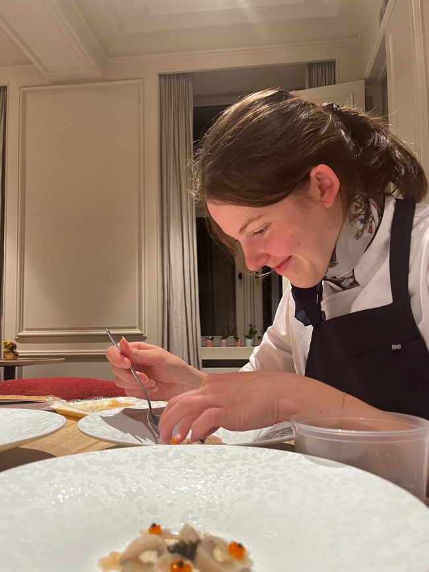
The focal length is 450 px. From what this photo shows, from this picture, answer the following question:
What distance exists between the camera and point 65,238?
394 cm

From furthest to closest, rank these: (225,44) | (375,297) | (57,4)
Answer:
(225,44) > (57,4) > (375,297)

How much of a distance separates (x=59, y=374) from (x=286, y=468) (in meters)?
3.76

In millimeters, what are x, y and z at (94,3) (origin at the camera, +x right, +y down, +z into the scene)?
(-882, -2068, 3307)

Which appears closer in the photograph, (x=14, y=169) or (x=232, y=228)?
(x=232, y=228)

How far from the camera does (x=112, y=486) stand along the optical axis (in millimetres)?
418

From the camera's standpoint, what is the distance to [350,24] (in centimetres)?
356

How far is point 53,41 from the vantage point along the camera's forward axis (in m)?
3.41

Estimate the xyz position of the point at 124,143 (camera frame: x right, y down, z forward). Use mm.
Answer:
(-778, -1232, 3902)

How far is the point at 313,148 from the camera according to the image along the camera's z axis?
2.74ft

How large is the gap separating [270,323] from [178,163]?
1680 millimetres

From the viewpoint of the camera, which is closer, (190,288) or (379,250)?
(379,250)

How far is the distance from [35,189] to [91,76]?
1.09 meters

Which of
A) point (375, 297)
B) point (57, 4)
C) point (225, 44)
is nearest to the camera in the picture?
point (375, 297)

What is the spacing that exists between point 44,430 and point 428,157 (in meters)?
2.20

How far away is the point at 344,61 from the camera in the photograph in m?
3.70

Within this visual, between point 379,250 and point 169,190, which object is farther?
point 169,190

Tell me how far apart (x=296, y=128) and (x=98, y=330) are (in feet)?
10.8

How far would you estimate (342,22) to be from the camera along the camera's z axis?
140 inches

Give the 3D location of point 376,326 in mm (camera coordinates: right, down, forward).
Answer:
(290, 72, 808)

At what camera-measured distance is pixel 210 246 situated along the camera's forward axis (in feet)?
14.2

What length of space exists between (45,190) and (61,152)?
371 millimetres

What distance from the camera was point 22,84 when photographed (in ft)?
13.2
